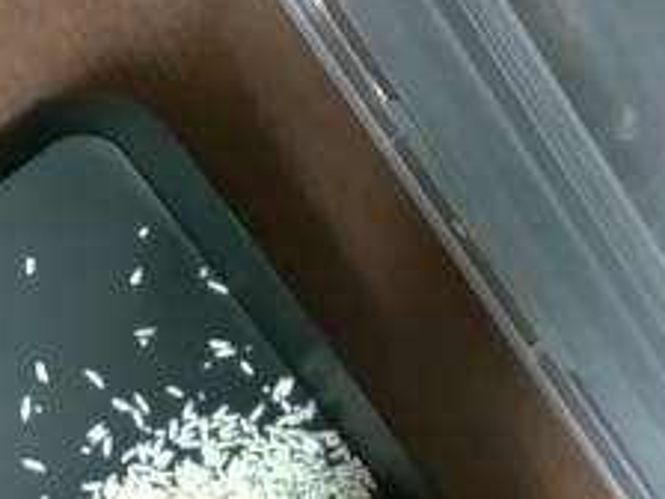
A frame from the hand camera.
Prompt: how far is it the spot at pixel (295, 322) to the spot at pixel (298, 96)
In cm, please. Number only.
Response: 6.9

Prompt: Answer this for the image: the spot at pixel (645, 313) closer to the camera than the spot at pixel (298, 96)?
Response: yes

Prompt: camera to the spot at pixel (452, 108) distance pls
In cm, please. Number only.
Response: 28.0

Prompt: how far behind the spot at pixel (618, 274), depth-wise, is the spot at pixel (610, 402) (cm)? Number only.
Response: 10.0

Prompt: Say the depth of the spot at pixel (75, 351). In cm, please. Number only.
Response: 28.0

Prompt: Find the real distance, not the image one, between the spot at pixel (75, 351) and the spot at pixel (645, 313). In cm, please. Number only.
Response: 15.7

Prompt: The spot at pixel (295, 322) — depth (cm)? Number only.
Response: 29.5

